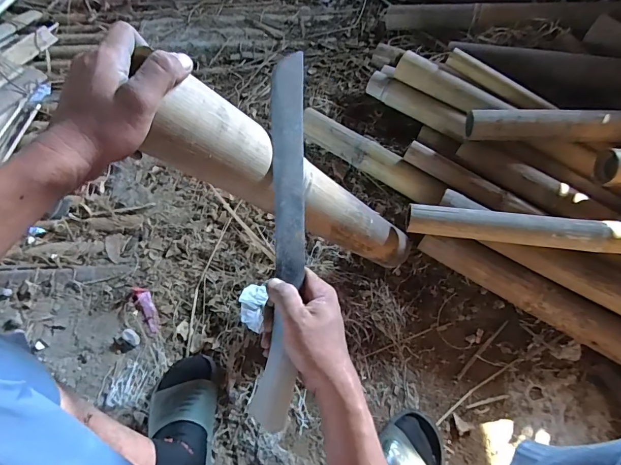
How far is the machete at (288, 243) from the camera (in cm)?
41.6
